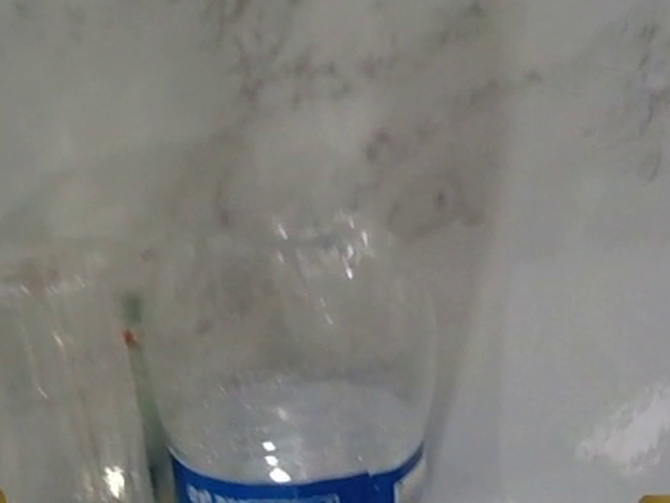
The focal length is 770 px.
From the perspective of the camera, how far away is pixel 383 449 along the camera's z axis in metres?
0.154

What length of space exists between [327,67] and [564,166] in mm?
67

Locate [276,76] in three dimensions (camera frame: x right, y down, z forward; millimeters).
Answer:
(-16, -46, 201)

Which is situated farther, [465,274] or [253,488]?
[465,274]

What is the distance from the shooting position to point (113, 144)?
0.203 metres

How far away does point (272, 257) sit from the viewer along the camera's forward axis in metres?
0.204

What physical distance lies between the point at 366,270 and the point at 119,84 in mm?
83

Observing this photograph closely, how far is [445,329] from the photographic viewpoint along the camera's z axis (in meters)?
0.204

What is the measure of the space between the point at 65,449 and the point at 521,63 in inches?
6.33

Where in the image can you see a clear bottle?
(303, 435)

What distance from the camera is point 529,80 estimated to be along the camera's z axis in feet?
0.657

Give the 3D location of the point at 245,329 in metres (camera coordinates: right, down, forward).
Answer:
(-0.024, 0.021, 0.205)

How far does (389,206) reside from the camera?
0.203 m

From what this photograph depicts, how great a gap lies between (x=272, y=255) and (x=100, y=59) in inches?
2.76

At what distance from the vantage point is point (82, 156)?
204mm

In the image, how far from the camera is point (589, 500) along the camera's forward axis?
206 millimetres

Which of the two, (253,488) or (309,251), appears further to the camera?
(309,251)
